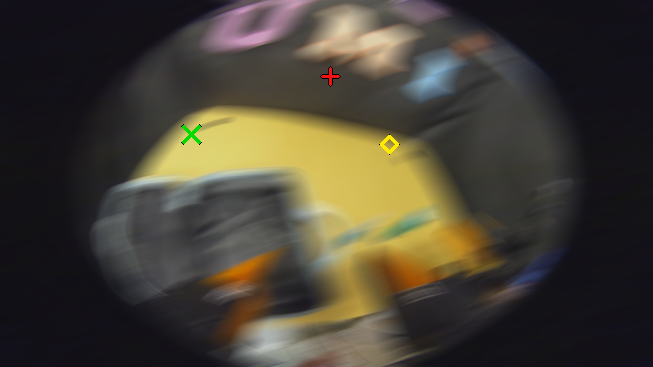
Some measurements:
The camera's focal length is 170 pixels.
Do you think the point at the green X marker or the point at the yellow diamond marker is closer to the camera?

point at the green X marker

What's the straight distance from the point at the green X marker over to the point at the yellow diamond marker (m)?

0.862

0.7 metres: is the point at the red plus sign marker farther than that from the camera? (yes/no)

No.

